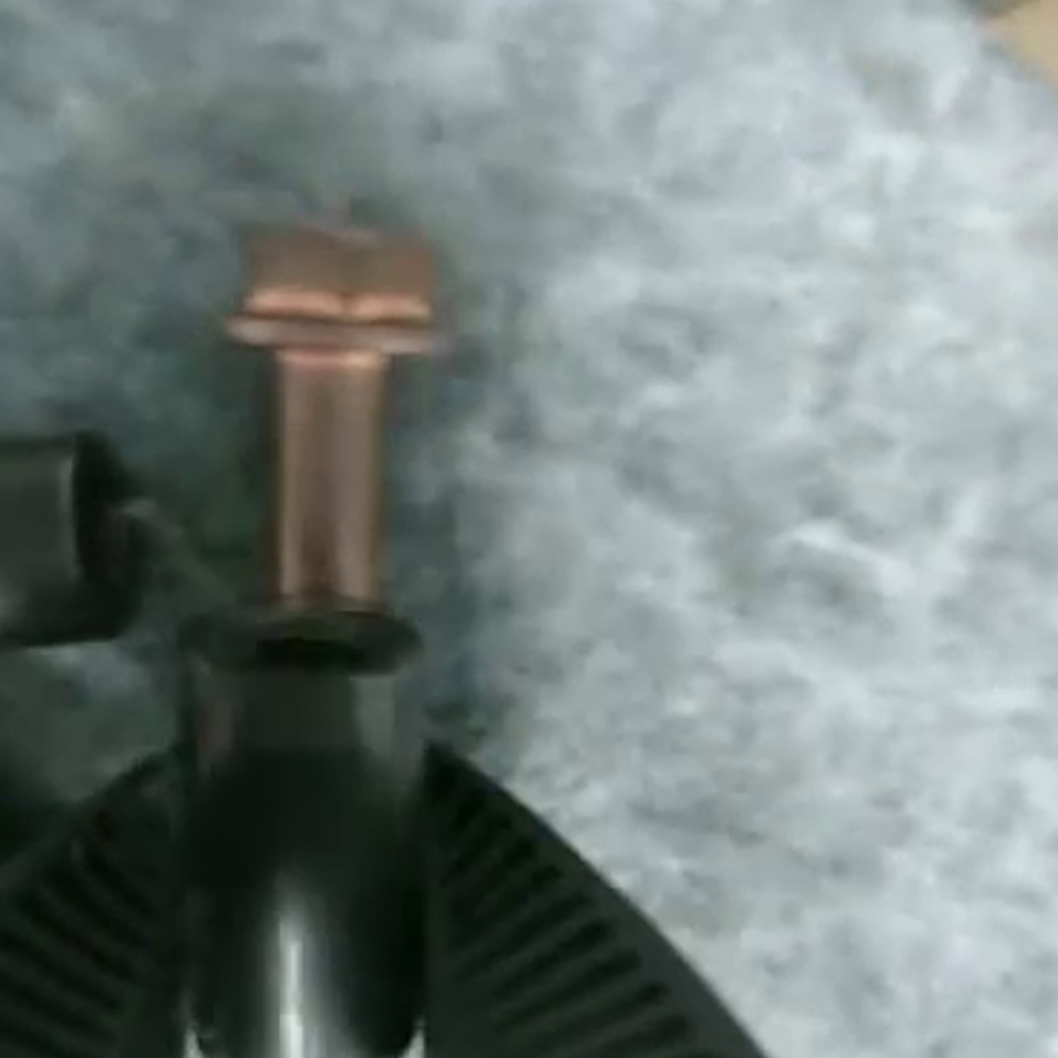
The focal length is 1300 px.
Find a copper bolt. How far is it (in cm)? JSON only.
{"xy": [338, 301], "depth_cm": 9.1}
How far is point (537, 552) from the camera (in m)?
0.111
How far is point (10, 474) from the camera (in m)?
0.097
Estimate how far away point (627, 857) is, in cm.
11.5
